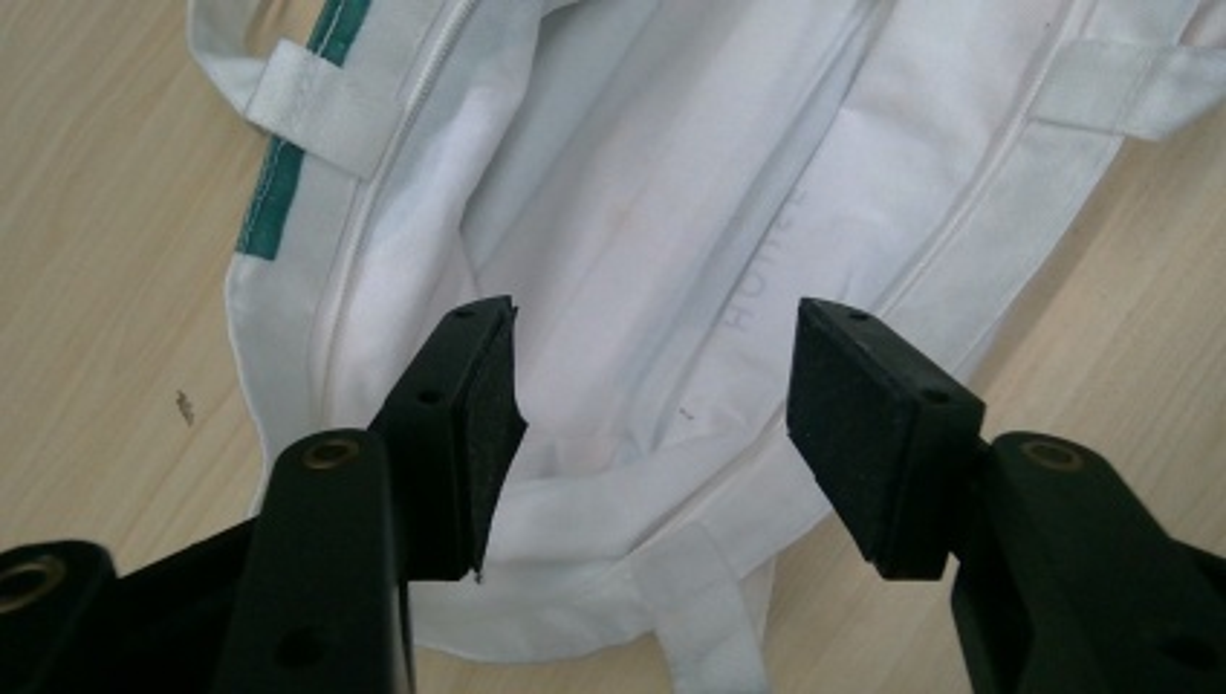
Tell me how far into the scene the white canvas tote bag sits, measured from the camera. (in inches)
9
